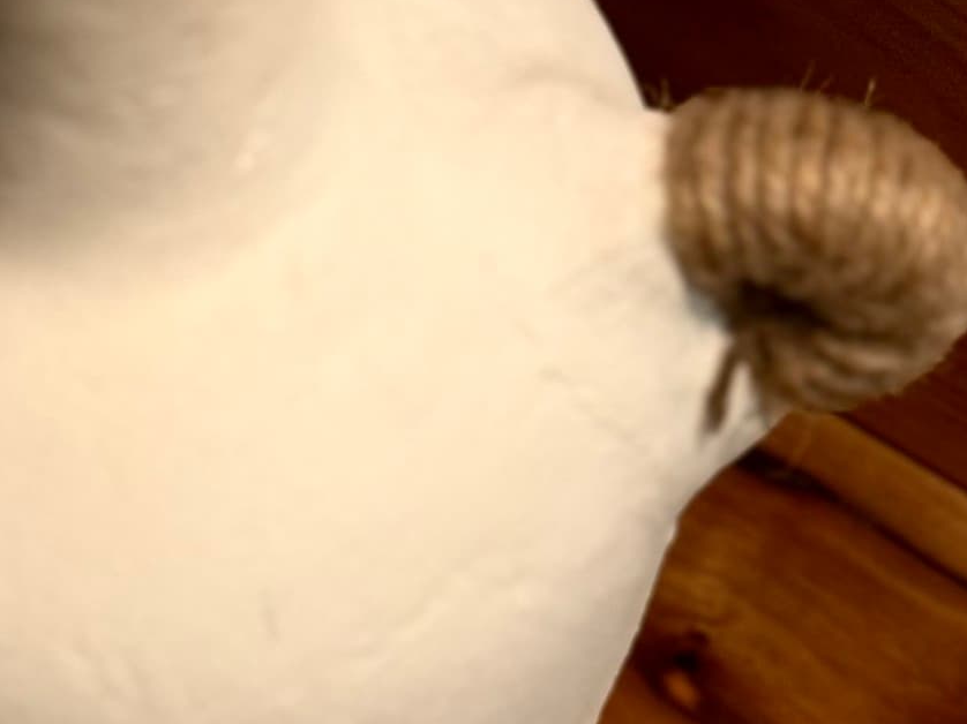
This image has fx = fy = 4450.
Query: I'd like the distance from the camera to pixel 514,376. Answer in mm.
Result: 503 millimeters
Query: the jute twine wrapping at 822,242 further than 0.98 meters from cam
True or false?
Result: false
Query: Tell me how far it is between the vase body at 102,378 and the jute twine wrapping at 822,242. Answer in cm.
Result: 8.4 centimeters
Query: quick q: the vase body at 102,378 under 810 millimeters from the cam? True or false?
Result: true
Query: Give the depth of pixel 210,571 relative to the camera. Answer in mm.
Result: 493 millimeters
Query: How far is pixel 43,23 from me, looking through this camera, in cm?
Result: 46.3 centimeters
